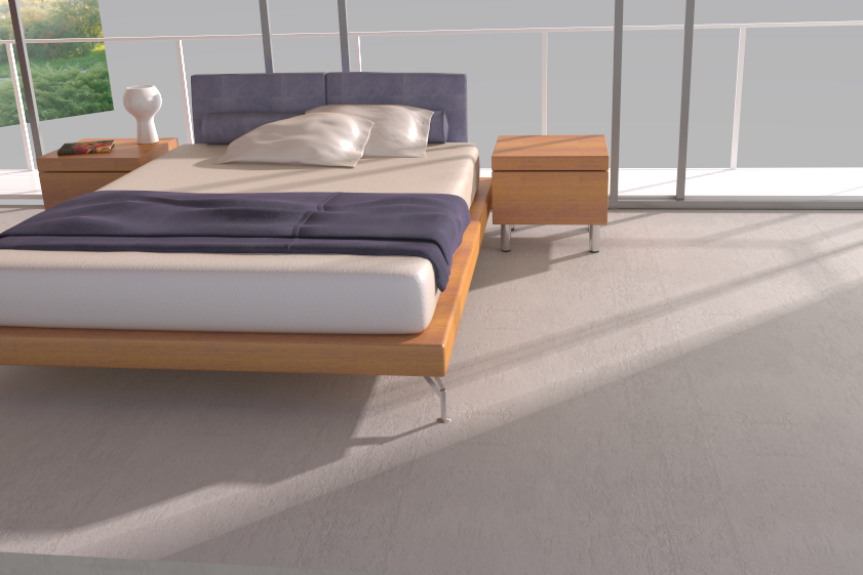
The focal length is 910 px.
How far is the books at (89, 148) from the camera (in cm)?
543.8
